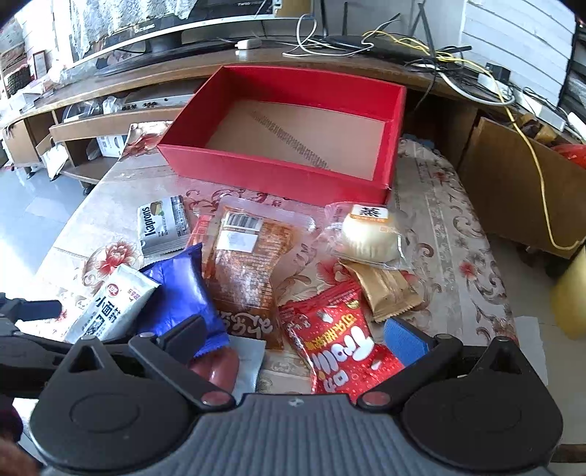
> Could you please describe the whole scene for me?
Several wrapped items in different colours are spread over a floral-patterned cloth, with an open red box behind them. A wooden desk with tangled cables and equipment stands at the back. Black gripper parts with blue tips reach in from the bottom of the view.
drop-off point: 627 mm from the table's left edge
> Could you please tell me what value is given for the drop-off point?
627 mm
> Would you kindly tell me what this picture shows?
A black robotic gripper is positioned over a table with a patterned cloth, where several packaged items lie in front of an open red box.
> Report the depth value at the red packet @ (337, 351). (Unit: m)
0.193 m
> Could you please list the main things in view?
Red box, assorted packets, patterned tablecloth, cables, black gripper
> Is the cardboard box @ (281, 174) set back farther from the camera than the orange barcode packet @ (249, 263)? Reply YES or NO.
YES
